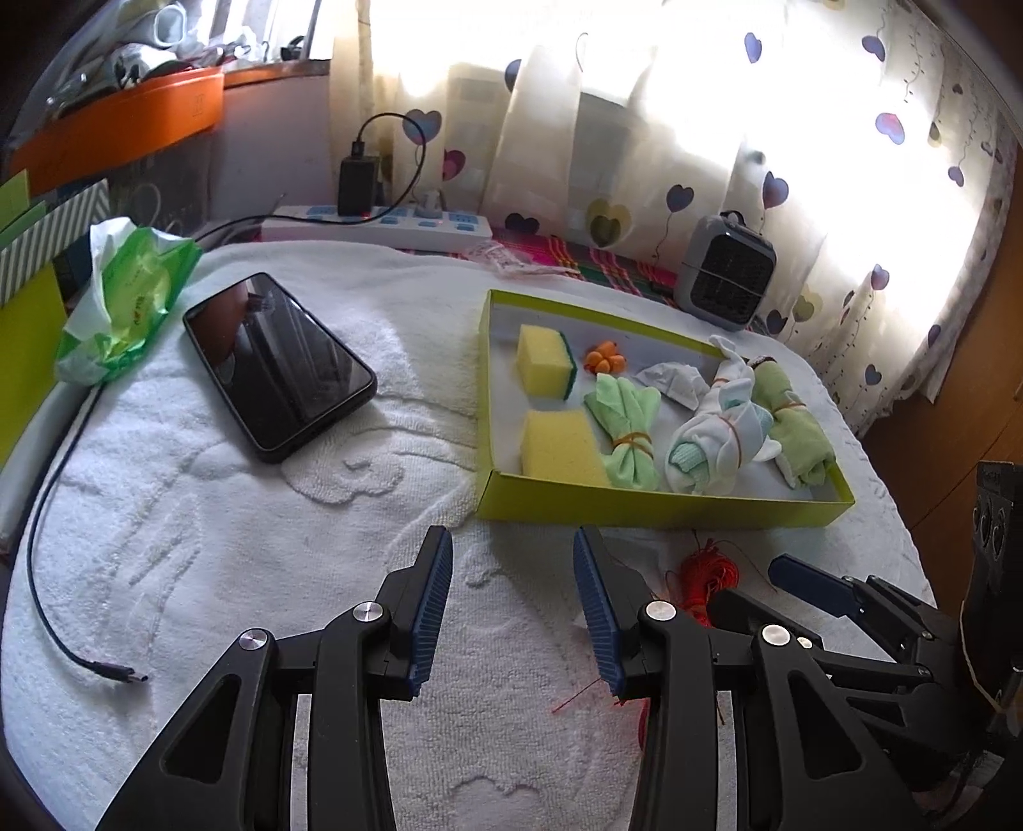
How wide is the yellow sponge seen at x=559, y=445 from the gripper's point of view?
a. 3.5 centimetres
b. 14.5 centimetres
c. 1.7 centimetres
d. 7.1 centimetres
a.
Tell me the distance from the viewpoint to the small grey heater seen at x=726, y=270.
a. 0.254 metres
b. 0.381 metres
b.
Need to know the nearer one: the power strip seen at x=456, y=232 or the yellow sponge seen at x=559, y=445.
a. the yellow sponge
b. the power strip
a.
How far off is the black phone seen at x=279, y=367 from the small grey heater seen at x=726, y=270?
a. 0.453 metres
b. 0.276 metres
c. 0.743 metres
a.
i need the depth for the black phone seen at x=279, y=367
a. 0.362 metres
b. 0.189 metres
b.
